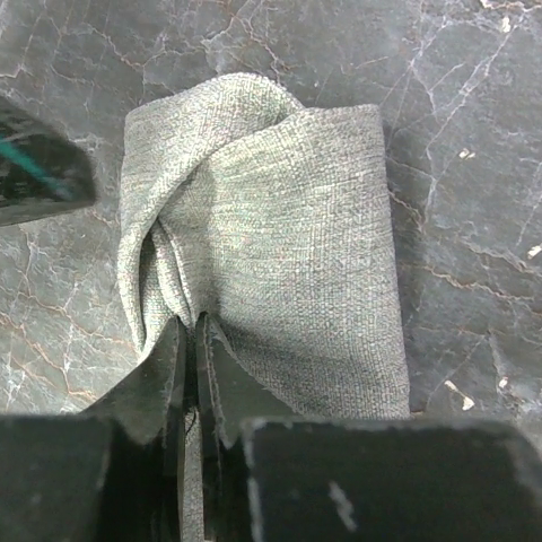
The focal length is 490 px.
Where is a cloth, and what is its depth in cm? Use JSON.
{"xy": [255, 247], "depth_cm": 12.2}
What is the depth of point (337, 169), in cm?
11.1
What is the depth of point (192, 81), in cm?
16.2
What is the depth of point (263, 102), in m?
0.119
